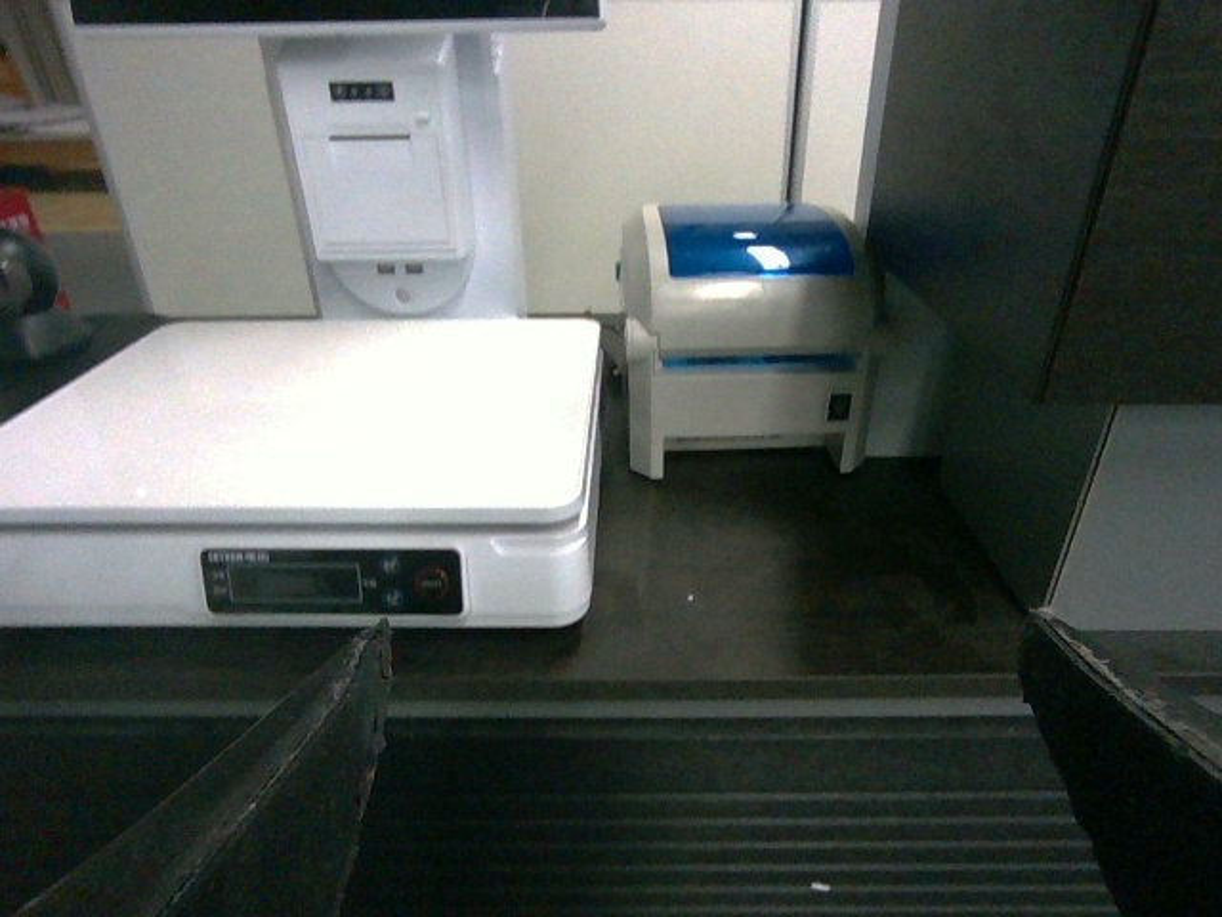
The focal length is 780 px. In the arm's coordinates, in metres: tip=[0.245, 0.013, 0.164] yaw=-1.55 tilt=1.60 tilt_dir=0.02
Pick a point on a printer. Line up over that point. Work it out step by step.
Printer: at (749, 297)
Going straight down, the gripper lands: below the picture
Gap right in the picture ≈ 0.065 m
Gap up in the picture ≈ 0.414 m
Picture right, in the arm's axes = (cos(yaw), sin(yaw)) = (cos(-1.55), sin(-1.55)) = (0.021, -1.000)
Picture up, in the arm's axes = (-sin(yaw), cos(yaw)) = (1.000, 0.021)
Move = gap right * picture right + gap up * picture up = 0.065 * (0.021, -1.000) + 0.414 * (1.000, 0.021) = (0.415, -0.056) m
New position = tip + move = (0.245, 0.013) + (0.415, -0.056) = (0.660, -0.043) m
Length of the move = sqrt(0.415^2 + (-0.056)^2) = 0.419 m
Lined up already (within 0.02 m)? 0.419 >= 0.02, so no
